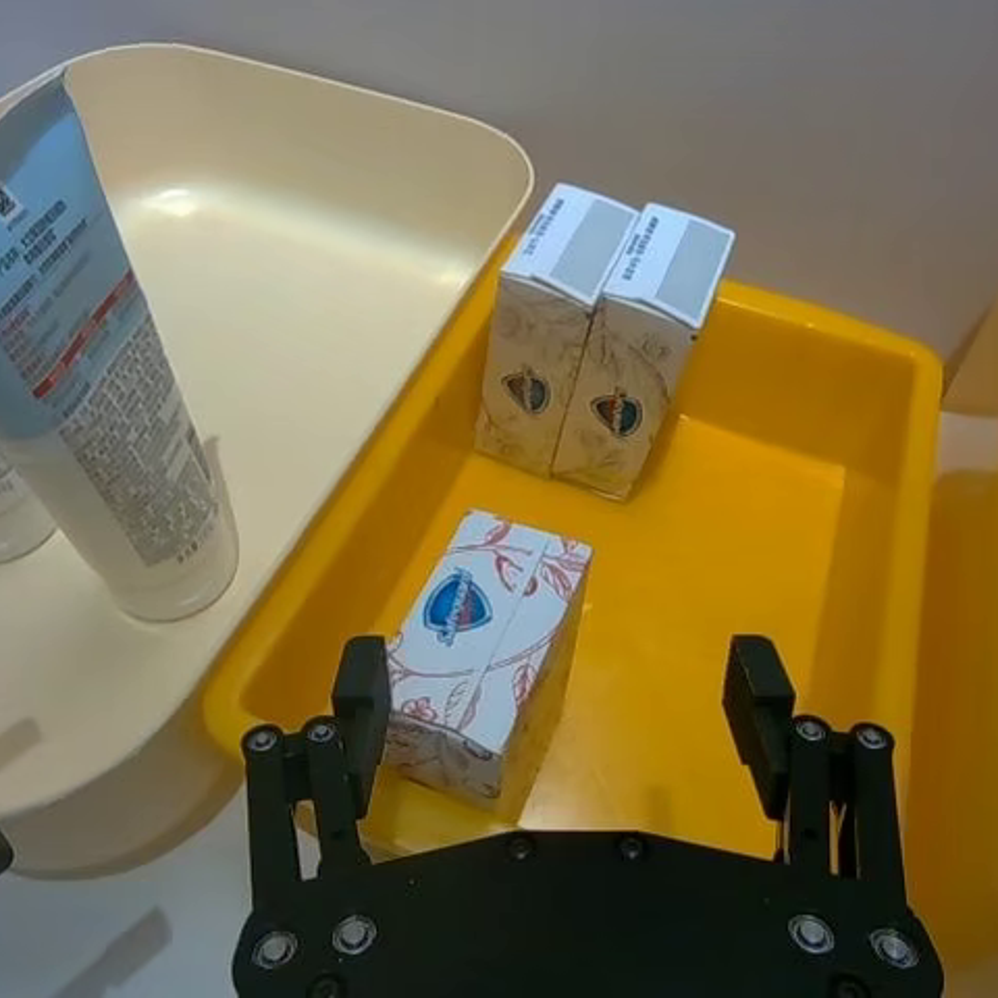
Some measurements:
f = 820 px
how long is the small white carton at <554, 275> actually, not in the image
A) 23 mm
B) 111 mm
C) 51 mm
B
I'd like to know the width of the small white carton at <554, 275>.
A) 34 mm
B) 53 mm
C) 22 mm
A
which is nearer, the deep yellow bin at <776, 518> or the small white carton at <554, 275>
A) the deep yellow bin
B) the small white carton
B
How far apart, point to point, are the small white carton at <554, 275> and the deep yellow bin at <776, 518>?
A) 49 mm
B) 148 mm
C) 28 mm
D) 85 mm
B
